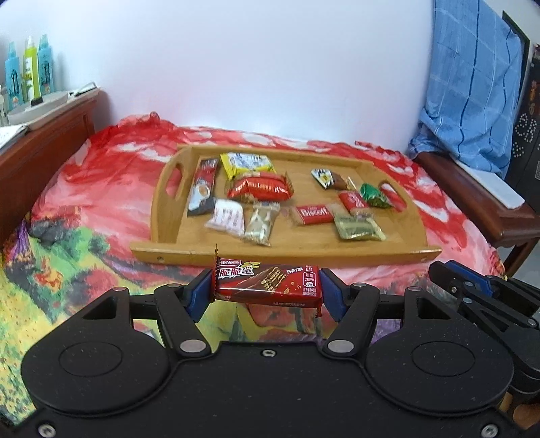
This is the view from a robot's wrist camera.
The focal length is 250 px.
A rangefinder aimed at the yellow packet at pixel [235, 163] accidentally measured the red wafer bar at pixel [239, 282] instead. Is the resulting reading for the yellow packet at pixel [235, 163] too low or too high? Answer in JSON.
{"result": "too low"}
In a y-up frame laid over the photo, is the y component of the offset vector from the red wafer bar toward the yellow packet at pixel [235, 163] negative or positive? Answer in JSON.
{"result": "positive"}
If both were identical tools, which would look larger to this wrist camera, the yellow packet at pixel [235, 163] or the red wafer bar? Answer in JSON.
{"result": "the red wafer bar"}
